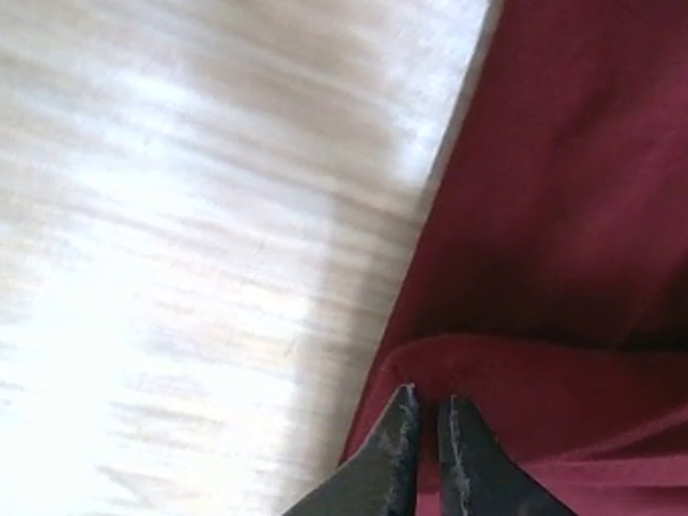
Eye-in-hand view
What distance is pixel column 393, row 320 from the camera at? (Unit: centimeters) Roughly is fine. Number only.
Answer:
19
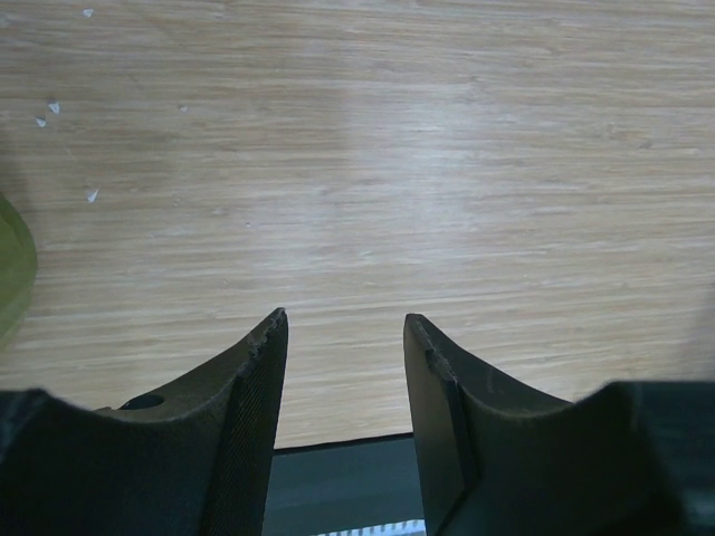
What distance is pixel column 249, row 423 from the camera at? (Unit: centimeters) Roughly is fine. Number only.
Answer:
10
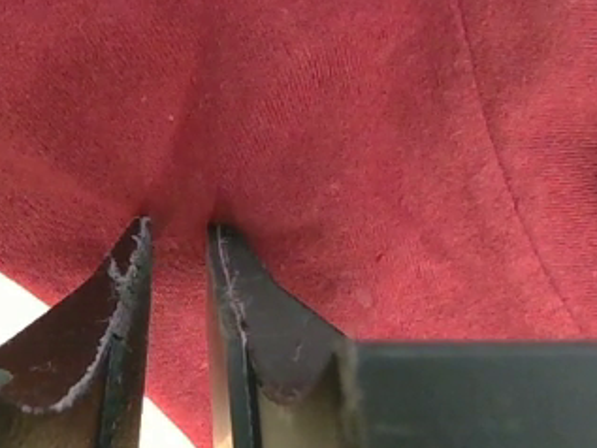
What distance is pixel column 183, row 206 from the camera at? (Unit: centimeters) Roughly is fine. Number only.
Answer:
14
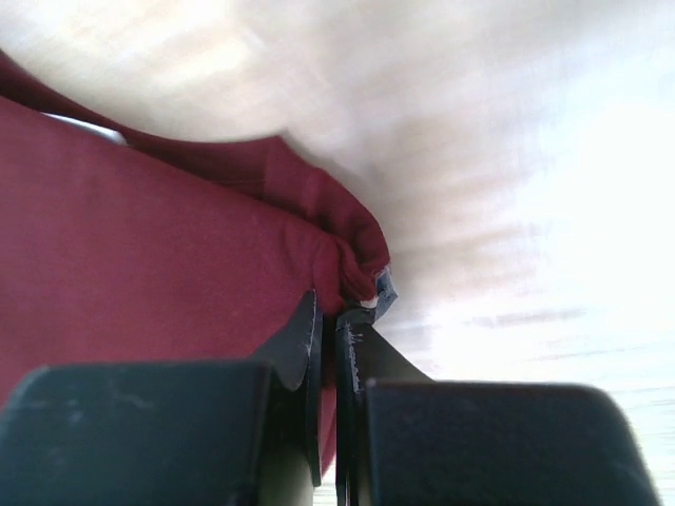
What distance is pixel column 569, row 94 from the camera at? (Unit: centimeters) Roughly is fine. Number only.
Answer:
13
